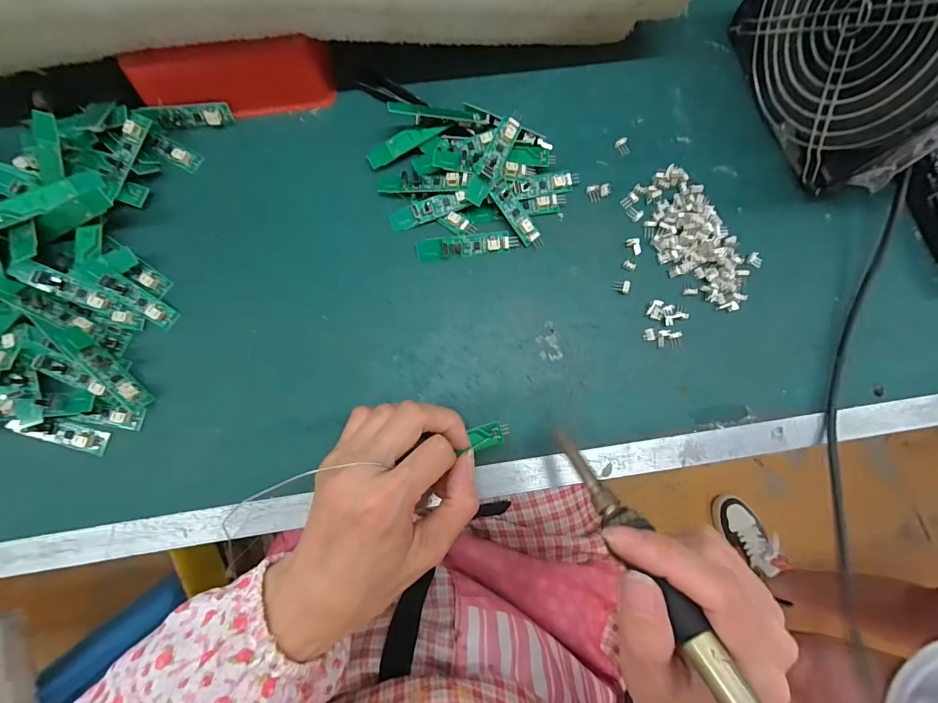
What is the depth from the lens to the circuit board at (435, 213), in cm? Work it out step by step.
Edges: (390, 222), (466, 197)
True size across the line of sight ≈ 5.4 cm
Size in the image = √((466 - 390)² + (222 - 197)²) = 80 px
Focal length ≈ 410 px
Distance from the camera = focal length · true size / size in the image = 410 · 5.4 / 80 = 27.7 cm
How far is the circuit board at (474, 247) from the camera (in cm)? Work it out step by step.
Edges: (415, 251), (518, 238)
True size across the line of sight ≈ 7.0 cm
Size in the image = √((518 - 415)² + (251 - 238)²) = 104 px
Distance from the camera = focal length · true size / size in the image = 410 · 7.0 / 104 = 27.6 cm
